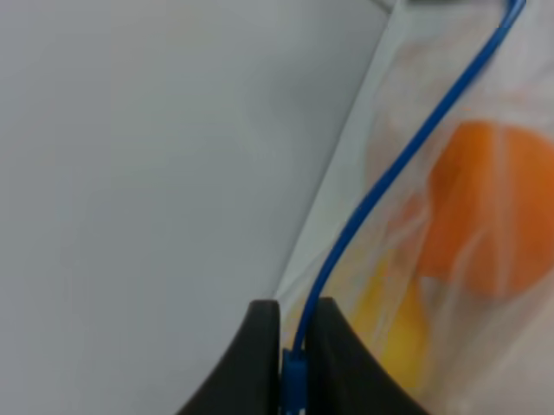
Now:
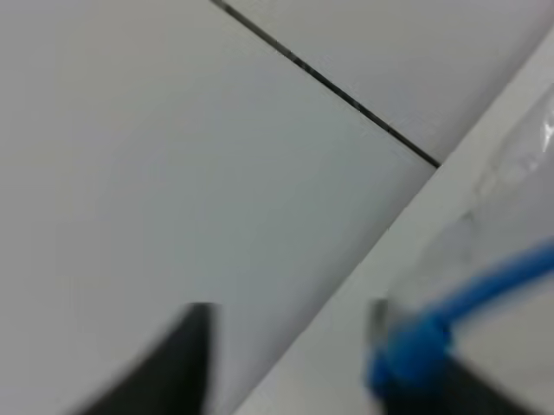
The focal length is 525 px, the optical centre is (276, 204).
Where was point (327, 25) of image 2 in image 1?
out of view
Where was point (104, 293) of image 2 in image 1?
out of view
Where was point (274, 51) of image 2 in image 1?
out of view
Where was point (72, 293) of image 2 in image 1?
out of view
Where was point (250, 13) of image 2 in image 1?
out of view
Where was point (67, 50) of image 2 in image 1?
out of view
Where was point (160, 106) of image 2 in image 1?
out of view
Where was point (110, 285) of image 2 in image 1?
out of view
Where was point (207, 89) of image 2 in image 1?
out of view
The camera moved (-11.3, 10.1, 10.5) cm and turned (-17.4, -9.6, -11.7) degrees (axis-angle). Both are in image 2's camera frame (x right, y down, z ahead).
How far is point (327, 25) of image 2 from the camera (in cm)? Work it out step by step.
In image 1: out of view, so can't triangulate
Depth by eye ≈ 25.6 cm
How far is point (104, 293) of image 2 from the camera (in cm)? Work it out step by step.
In image 1: out of view, so can't triangulate
Depth by eye ≈ 27.0 cm
